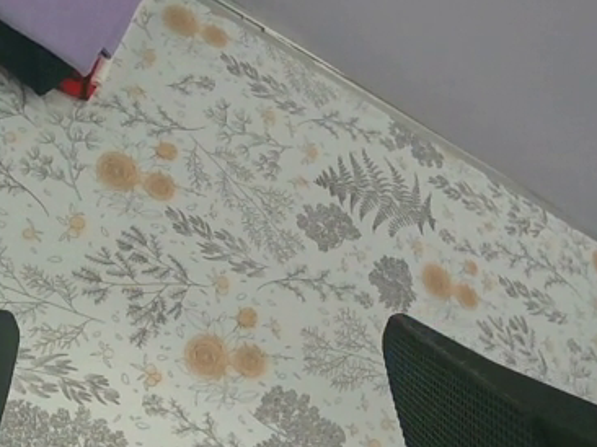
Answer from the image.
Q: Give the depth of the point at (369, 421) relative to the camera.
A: 593 mm
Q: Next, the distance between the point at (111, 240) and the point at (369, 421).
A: 285 mm
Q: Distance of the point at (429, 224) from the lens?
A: 738 mm
